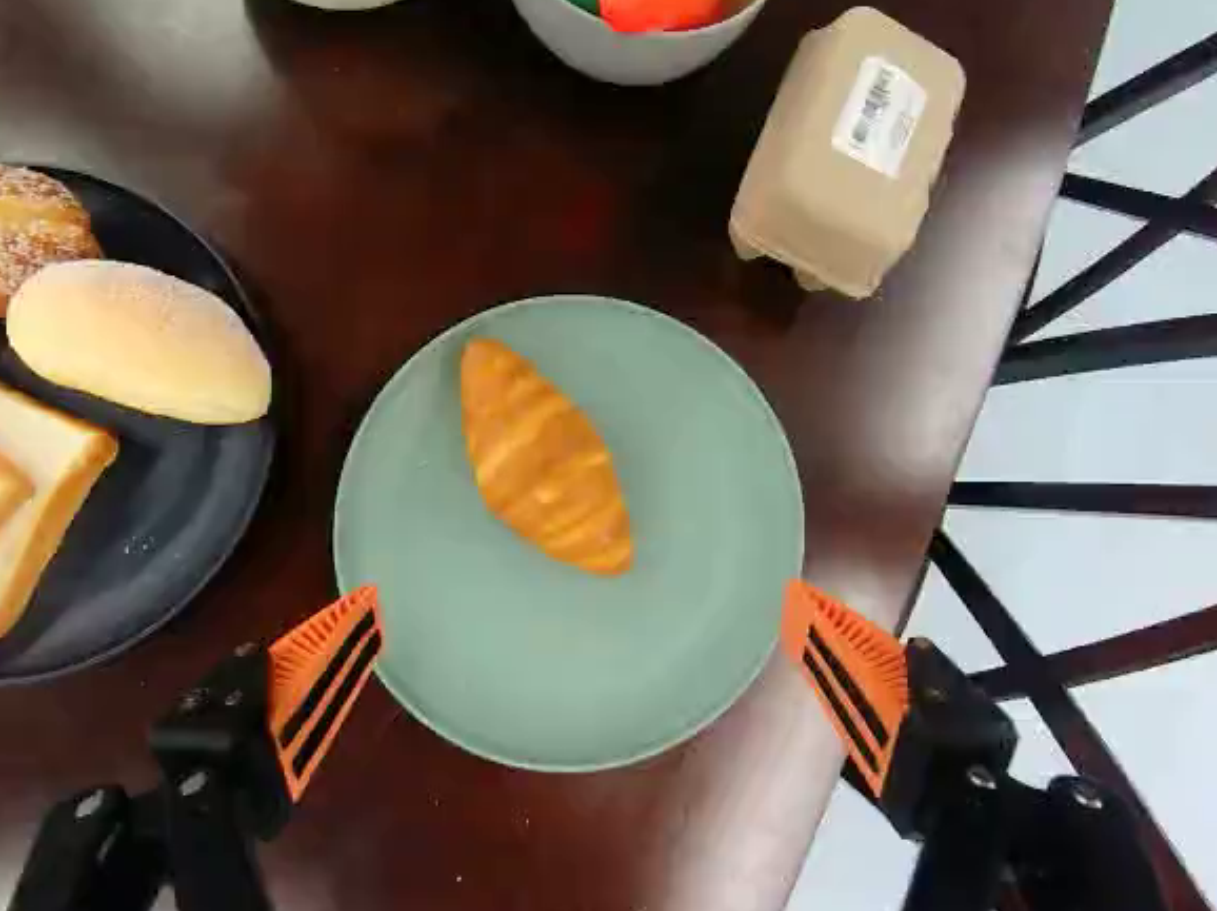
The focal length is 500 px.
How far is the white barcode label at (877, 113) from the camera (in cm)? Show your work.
Real span ≈ 4.0 cm
Opposite edges: (847, 100), (915, 129)
Span in the image = √((915 - 847)² + (129 - 100)²) = 74 px
Depth = focal length · real span / span in the image = 500 · 4.0 / 74 = 27.0 cm
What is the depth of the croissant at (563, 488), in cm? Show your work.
Real span ≈ 12.8 cm
Opposite edges: (461, 386), (632, 557)
Span in the image = √((632 - 461)² + (557 - 386)²) = 242 px
Depth = focal length · real span / span in the image = 500 · 12.8 / 242 = 26.4 cm
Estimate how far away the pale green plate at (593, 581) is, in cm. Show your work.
Real span ≈ 26.0 cm
Opposite edges: (475, 318), (668, 746)
Span in the image = √((668 - 475)² + (746 - 318)²) = 470 px
Depth = focal length · real span / span in the image = 500 · 26.0 / 470 = 27.7 cm
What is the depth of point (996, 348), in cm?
33.7
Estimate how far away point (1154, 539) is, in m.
1.181
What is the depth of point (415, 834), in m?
0.272
